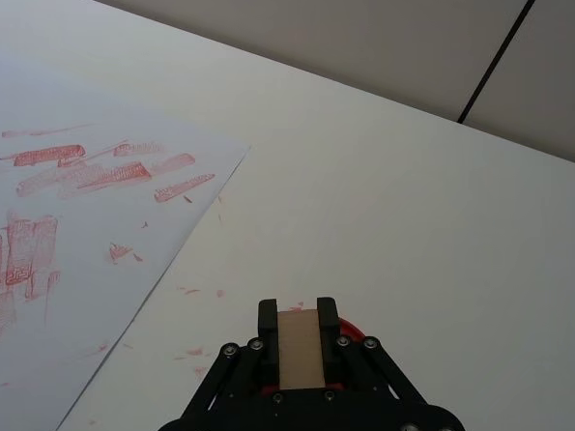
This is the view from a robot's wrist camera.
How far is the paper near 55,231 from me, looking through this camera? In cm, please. Somewhere near 22.3 cm.
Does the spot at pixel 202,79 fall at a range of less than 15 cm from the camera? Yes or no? no
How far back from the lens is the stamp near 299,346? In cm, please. I'd say 15.1 cm.
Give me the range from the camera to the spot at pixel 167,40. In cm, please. Maybe 34.0 cm.
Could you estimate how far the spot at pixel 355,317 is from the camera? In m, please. Around 0.210 m.
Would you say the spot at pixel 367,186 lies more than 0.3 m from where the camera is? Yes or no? no
